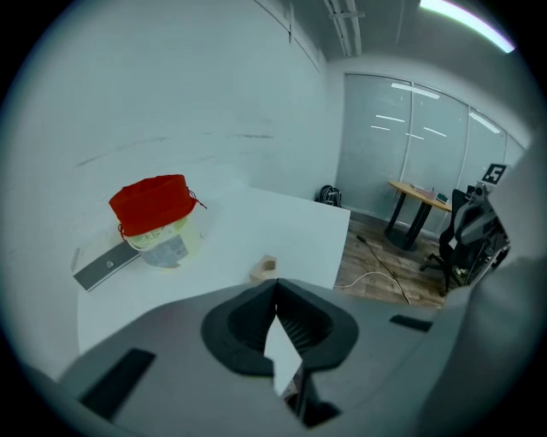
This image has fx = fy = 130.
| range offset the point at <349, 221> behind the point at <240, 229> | 1.427 meters. |
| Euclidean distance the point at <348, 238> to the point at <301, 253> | 1.456 meters. |
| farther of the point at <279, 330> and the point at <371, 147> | The point at <371, 147>. |
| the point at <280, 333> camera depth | 0.155 meters. |
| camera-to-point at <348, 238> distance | 1.464 meters. |
